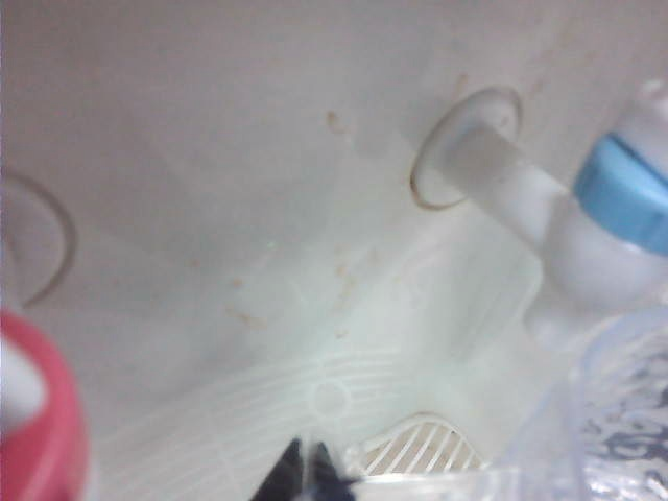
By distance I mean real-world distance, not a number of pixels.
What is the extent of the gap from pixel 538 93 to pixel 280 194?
6.5 centimetres

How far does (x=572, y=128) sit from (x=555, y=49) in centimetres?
3.4

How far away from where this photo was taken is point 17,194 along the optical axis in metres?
0.058

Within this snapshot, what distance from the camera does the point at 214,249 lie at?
83 millimetres

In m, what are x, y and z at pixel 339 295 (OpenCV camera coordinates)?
(-0.001, 0.011, 0.119)

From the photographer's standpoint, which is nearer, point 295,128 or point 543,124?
point 295,128

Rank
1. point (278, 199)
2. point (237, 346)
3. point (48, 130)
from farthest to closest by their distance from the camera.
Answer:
point (237, 346) > point (278, 199) > point (48, 130)

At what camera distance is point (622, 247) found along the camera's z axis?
0.074 meters

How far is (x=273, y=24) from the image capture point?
62 mm

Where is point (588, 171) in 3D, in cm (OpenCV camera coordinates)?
(4.2, -1.4, 8.2)

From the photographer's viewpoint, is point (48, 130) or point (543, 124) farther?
point (543, 124)

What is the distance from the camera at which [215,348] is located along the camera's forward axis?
0.103m

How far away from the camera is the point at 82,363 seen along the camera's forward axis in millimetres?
83

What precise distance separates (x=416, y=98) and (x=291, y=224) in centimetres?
3.3

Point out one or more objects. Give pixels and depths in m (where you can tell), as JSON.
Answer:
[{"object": "drip grille", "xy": [418, 450], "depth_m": 0.219}, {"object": "red-collared tap", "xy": [37, 419]}, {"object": "blue-collared cold water outlet", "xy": [626, 199]}]

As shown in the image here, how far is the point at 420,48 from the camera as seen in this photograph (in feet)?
0.257

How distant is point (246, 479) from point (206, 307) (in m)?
0.104

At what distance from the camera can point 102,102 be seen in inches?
2.22
